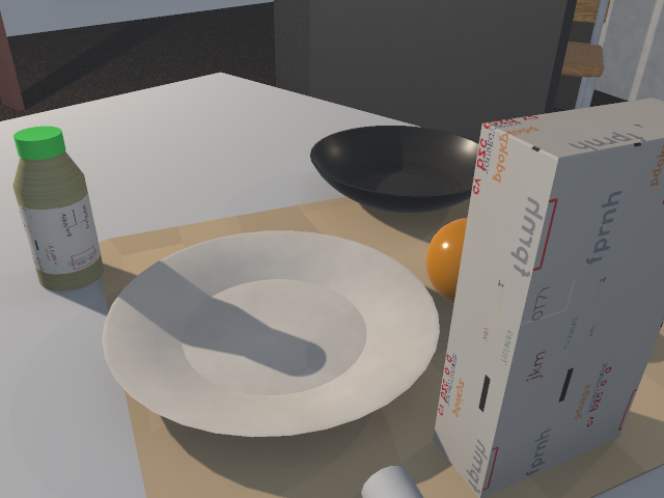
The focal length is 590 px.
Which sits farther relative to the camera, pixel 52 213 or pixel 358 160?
pixel 358 160

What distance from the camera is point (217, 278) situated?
439 mm

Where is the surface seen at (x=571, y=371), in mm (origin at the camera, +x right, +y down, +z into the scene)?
(109, 56, 268)

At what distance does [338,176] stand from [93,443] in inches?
14.13

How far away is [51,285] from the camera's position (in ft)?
1.42

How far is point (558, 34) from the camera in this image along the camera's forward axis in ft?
4.65

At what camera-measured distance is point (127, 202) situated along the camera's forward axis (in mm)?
566

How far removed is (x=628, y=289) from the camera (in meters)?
0.26

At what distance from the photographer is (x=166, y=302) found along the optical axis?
0.41 m

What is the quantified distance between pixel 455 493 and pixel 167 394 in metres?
0.16

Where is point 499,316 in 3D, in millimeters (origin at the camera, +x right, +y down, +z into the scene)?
(70, 28, 245)

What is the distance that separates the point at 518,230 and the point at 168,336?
24.5 cm

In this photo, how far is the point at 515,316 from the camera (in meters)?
0.23

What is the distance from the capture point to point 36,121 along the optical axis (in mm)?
763

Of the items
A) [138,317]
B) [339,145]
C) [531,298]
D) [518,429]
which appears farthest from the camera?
[339,145]

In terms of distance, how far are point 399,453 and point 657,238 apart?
0.542 ft

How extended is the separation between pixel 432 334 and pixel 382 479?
118 mm

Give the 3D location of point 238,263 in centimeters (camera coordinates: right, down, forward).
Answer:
(-7.2, 1.1, 45.3)

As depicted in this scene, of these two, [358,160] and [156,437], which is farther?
[358,160]

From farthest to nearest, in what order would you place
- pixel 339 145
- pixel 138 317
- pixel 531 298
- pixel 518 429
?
pixel 339 145
pixel 138 317
pixel 518 429
pixel 531 298

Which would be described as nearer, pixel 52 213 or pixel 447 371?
pixel 447 371

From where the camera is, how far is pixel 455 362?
0.928 feet

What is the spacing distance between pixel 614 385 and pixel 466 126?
57.59 inches
